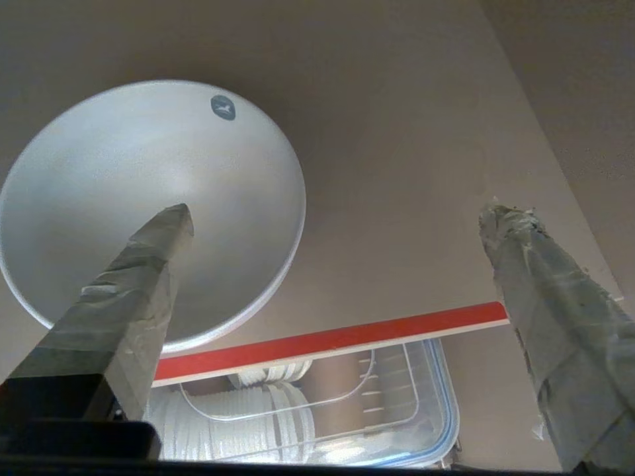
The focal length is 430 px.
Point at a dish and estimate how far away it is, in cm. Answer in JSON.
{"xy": [145, 166], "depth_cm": 22.1}
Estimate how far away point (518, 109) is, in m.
0.268
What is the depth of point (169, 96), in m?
0.202
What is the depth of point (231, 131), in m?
0.206
